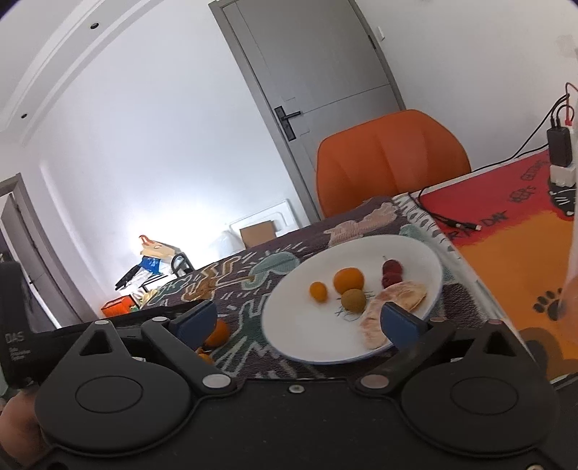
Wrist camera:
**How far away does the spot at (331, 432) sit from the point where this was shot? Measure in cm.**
4.2

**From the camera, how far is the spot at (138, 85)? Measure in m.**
1.500

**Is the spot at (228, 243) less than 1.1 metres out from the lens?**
no

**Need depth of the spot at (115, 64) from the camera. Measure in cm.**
141.6

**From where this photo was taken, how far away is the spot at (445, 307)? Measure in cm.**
23.3

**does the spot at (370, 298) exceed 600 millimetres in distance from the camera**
no

